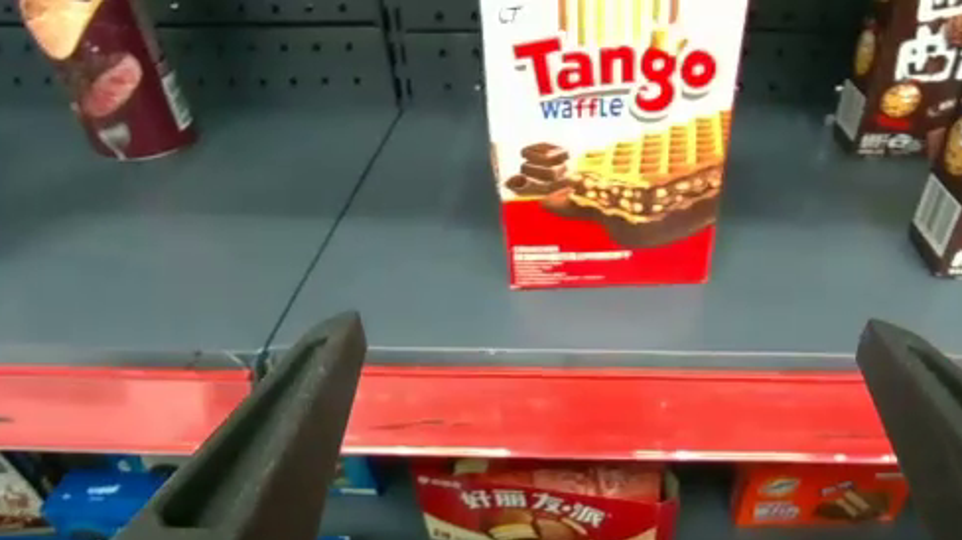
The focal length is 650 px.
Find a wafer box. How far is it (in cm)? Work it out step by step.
Position in the image: (616, 129)
Edge pixels: (491, 144), (726, 144)
Size in pixels = 726 - 491 = 235 px
Physical size ~ 10.9 cm
Depth = focal length * physical size / size in pixels = 650 * 10.9 / 235 = 30.1 cm
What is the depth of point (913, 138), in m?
0.43
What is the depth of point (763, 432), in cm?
28.8
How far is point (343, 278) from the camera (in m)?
0.34
